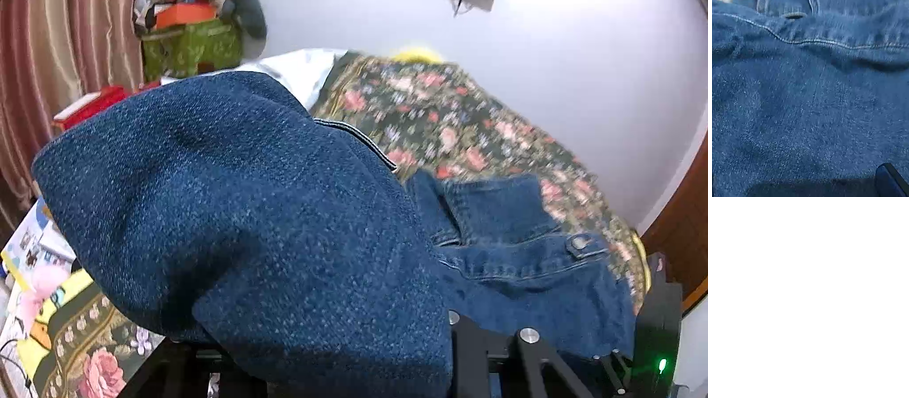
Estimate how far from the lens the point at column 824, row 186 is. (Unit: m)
Depth: 0.106m.
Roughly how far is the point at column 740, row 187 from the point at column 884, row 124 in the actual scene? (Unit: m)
Around 0.097m.
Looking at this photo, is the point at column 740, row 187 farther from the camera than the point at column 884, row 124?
no
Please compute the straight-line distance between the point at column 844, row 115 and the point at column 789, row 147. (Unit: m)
Roughly 0.041m.
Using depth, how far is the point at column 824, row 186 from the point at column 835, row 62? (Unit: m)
Best guess: 0.085m.
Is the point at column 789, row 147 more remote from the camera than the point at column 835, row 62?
no
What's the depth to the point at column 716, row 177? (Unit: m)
Approximately 0.100m.
